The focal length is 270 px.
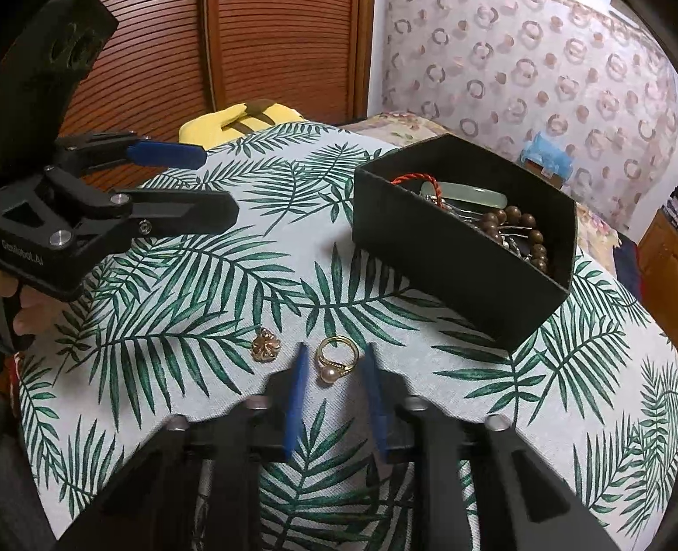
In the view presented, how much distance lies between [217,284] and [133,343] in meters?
0.069

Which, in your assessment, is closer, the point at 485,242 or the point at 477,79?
the point at 485,242

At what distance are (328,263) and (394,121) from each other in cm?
124.2

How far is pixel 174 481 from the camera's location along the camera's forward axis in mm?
41

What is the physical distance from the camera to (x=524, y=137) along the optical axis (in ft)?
4.465

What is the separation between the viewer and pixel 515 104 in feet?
4.143

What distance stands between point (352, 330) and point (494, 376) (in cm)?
8.2

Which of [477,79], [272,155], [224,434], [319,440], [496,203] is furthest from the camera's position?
[477,79]

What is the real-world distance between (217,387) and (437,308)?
127mm

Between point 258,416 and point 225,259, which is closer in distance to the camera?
point 258,416

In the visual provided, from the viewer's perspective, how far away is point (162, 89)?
20.52 inches

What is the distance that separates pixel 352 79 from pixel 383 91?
106.0 cm

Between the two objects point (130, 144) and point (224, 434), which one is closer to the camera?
point (224, 434)

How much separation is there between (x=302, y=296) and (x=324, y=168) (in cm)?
16.0

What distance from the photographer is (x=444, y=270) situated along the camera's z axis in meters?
0.135

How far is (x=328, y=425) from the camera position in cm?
10.6

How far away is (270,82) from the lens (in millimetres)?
771

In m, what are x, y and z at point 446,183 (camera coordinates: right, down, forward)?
(0.074, -0.064, 0.168)

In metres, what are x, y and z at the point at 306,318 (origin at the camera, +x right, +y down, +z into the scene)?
(-0.017, 0.023, 0.143)

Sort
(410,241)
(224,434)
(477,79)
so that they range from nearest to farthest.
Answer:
(224,434) < (410,241) < (477,79)

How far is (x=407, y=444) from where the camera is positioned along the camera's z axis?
2.52 inches

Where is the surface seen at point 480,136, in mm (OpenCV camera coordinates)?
(1040, -1030, 1591)

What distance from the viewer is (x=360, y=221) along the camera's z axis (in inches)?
6.37
